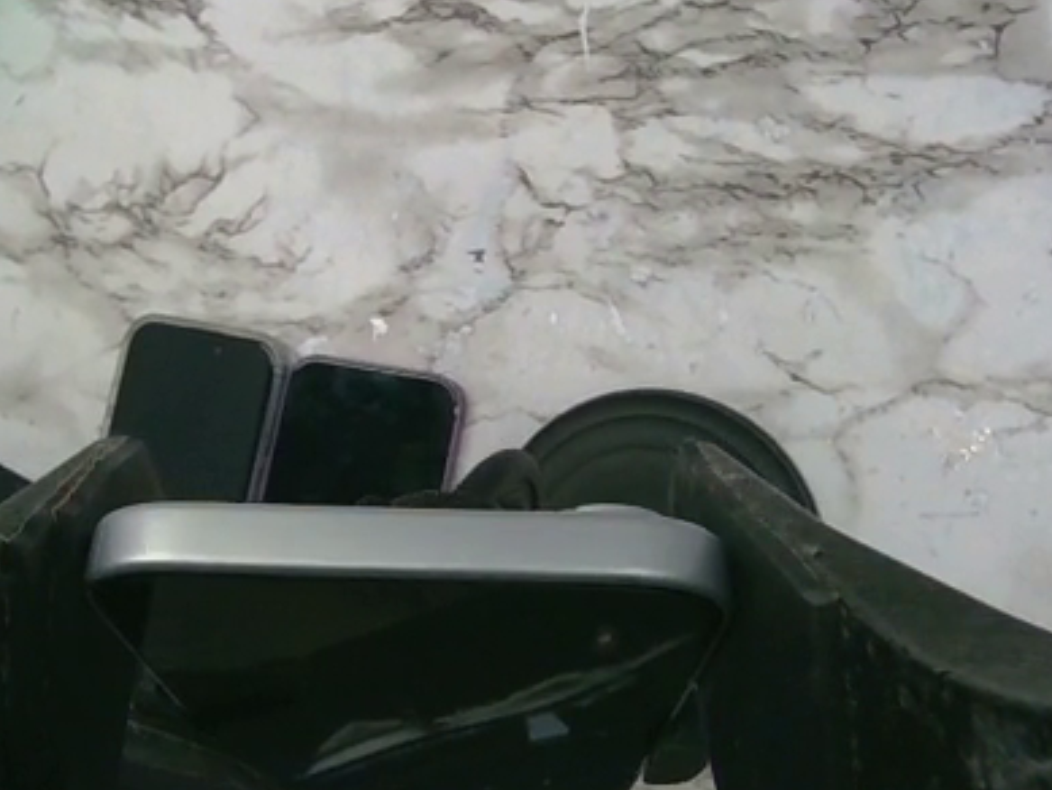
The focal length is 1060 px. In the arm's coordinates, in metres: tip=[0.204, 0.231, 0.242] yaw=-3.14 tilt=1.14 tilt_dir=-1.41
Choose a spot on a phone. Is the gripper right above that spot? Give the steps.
Phone: pixel (407, 612)
Spot straight below the gripper: (671, 546)
Offset right in the image ≈ 0.012 m, ignoring height (the point only appears left of the landing spot because of the viewpoint)
Offset up in the image ≈ -0.019 m
Image right, in the arm's axes = (cos(yaw), sin(yaw)) = (cos(-3.14), sin(-3.14)) = (-1.000, -0.002)
Image up, in the arm's axes = (-sin(yaw), cos(yaw)) = (0.002, -1.000)
Move = offset right × image right + offset up × image up = 0.012 × (-1.000, -0.002) + (-0.019) × (0.002, -1.000) = (-0.012, 0.019) m
Goal = tip + move = (0.204, 0.231) + (-0.012, 0.019) = (0.192, 0.250) m
Length of the move = √((-0.012)² + 0.019²) = 0.022 m
Lined up (within 0.02 m)? 0.022 ≥ 0.02, so no
